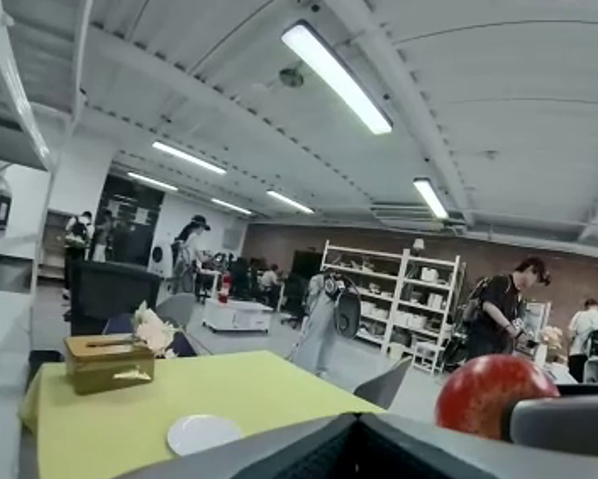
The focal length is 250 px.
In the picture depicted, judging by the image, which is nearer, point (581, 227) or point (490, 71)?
point (490, 71)

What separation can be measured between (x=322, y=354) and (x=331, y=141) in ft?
8.83

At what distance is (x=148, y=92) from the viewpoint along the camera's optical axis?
9.894 ft

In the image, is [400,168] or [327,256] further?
[327,256]

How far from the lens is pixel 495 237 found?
3619 mm

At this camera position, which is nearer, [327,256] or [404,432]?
[404,432]

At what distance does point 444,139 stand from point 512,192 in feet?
4.80

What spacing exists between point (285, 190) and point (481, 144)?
3979 millimetres

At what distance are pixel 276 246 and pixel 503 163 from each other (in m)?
4.84

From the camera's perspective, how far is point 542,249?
3207mm

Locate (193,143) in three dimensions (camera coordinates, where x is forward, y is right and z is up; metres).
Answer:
(4.419, -1.840, 1.696)

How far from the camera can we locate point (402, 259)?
14.977 feet

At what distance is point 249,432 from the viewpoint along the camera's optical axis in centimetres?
46.7

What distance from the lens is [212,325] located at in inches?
143.27

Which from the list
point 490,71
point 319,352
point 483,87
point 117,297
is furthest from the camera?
point 319,352

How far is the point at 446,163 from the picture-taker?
2.67 meters

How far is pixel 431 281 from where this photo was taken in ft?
13.54

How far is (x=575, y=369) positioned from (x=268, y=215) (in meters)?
6.38

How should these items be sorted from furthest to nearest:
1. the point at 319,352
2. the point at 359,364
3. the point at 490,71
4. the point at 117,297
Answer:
the point at 359,364
the point at 319,352
the point at 490,71
the point at 117,297

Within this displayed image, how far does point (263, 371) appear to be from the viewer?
0.82 metres

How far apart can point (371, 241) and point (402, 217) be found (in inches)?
34.48

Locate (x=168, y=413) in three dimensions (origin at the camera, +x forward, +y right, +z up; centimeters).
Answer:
(47.2, -30.9, -36.9)

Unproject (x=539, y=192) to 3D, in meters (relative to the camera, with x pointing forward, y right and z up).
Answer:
(2.529, 3.141, 0.797)
